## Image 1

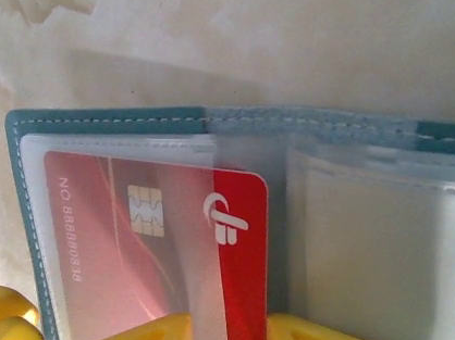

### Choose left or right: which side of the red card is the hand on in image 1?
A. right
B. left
A

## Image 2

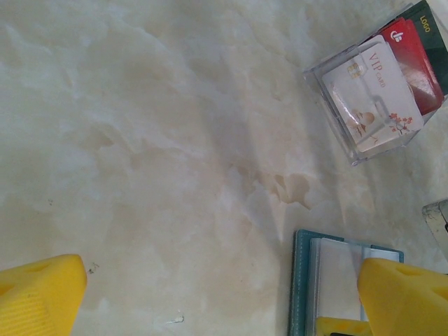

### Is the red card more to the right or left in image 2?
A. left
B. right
B

